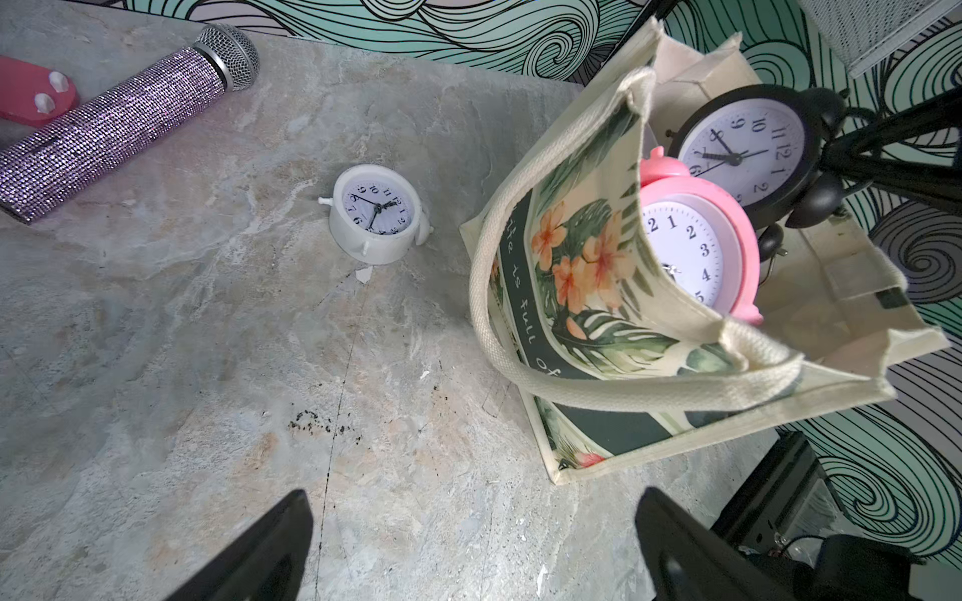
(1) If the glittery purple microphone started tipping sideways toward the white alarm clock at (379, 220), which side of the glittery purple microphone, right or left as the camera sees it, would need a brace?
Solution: Right
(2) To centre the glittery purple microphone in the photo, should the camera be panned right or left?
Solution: Left
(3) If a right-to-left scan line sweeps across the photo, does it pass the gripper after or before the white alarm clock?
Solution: Before
